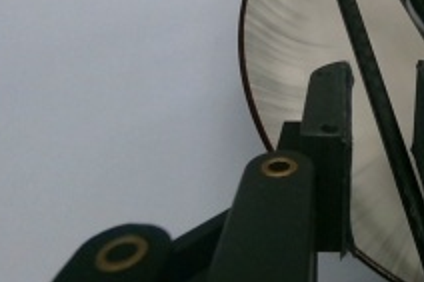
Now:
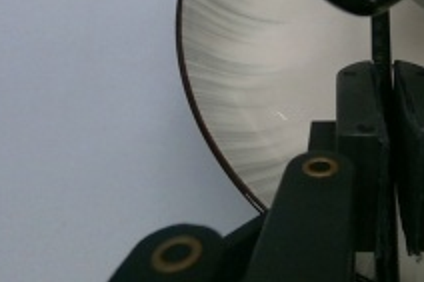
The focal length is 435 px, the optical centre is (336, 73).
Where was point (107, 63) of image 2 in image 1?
[156, 79]
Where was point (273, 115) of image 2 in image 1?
hidden
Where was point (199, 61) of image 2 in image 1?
[261, 84]
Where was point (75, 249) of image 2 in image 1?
hidden
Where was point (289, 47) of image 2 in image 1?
hidden
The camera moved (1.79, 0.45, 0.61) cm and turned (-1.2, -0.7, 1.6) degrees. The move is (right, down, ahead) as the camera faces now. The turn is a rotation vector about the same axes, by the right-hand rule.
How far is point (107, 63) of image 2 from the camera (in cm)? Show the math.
Same point in image 1: (156, 79)
Lens distortion: small
Corrected for the turn = (156, 79) rotated by (1.2, 0.7, -1.6) degrees = (162, 75)
Parallax in x = 162 − 107 = 55 px
Pixels from centre = 162 − 336 = -174 px
Depth = (focal length × move right − pixels from centre × move ahead) / parallax = (435 × 1.79 − (-174) × 0.61) / 55 = (778.65 − (-106.14)) / 55 = 884.79 / 55 = 16.1 cm
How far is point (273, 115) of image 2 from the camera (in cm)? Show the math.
Same point in image 1: hidden, so can't triangulate
Depth ≈ 12.7 cm
